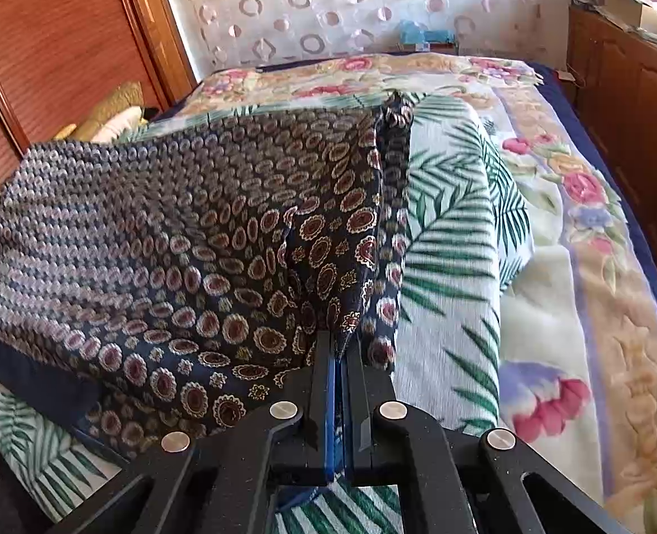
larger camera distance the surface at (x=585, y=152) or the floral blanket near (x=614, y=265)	The surface at (x=585, y=152)
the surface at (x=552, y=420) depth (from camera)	31.3 centimeters
